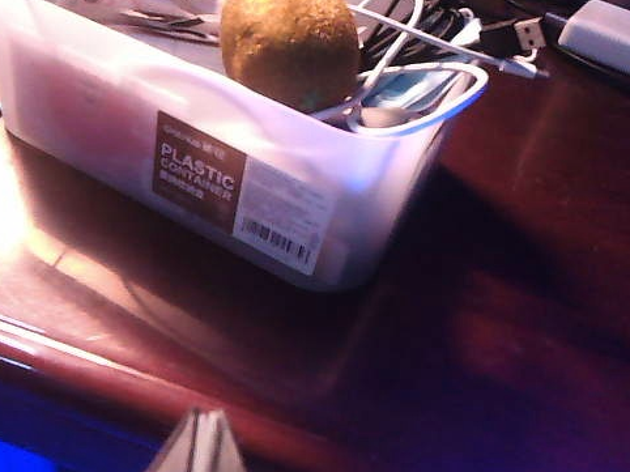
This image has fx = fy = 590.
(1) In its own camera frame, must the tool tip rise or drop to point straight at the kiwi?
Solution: Up.
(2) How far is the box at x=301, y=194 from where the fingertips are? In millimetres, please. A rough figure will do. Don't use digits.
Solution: One hundred forty-three millimetres.
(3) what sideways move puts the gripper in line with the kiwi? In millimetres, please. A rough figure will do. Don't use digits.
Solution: Right sixteen millimetres.
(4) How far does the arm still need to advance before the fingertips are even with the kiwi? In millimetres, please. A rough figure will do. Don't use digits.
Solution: One hundred seventy-one millimetres.
